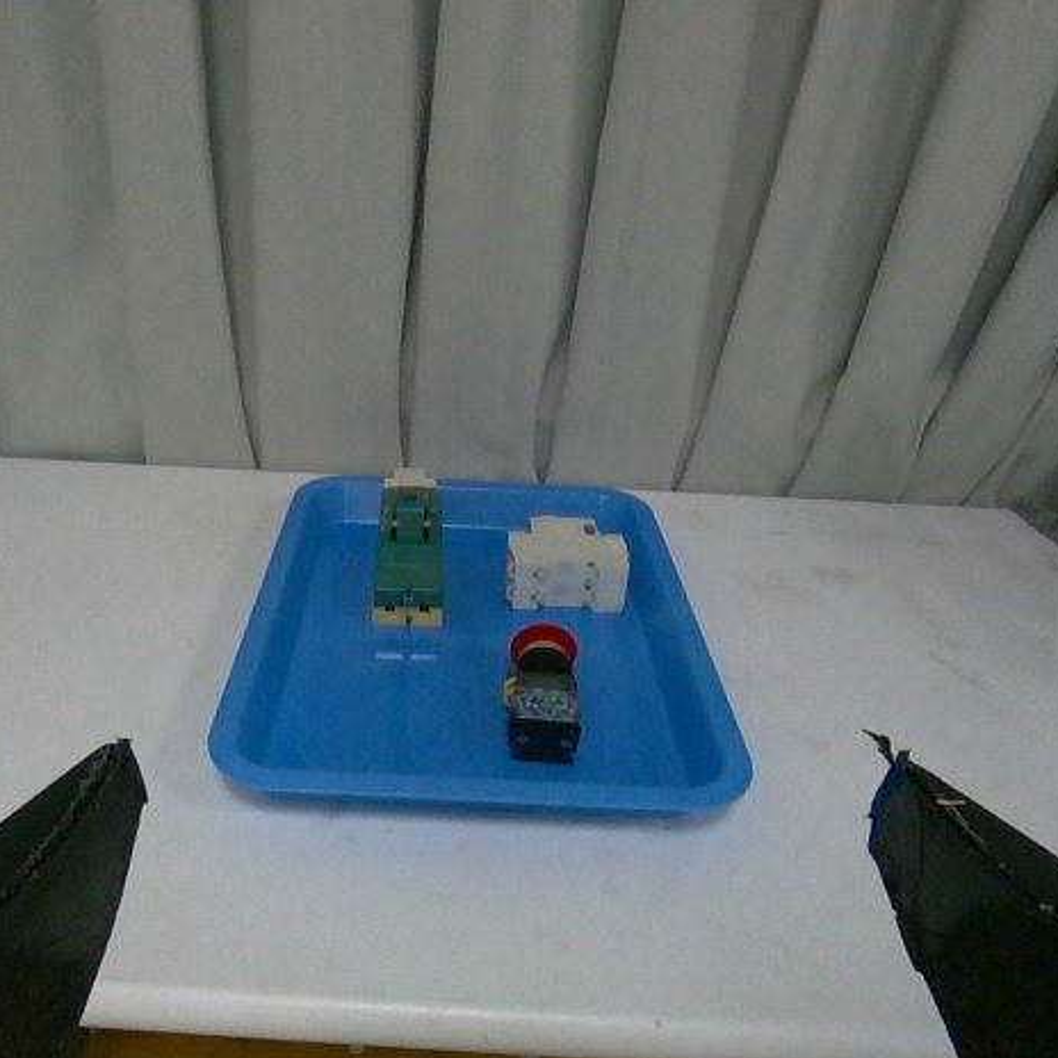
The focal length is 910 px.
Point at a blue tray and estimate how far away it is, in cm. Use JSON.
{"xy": [347, 707], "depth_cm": 50.2}
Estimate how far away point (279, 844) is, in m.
0.42
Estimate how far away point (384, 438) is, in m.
0.72
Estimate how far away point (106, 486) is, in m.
0.73
